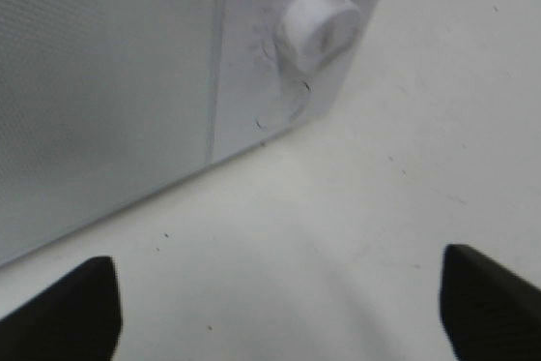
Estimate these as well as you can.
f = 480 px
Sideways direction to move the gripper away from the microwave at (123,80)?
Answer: right
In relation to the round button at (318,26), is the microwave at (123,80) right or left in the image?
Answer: left
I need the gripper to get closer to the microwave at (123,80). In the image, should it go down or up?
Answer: up
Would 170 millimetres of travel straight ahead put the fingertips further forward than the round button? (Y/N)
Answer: Y
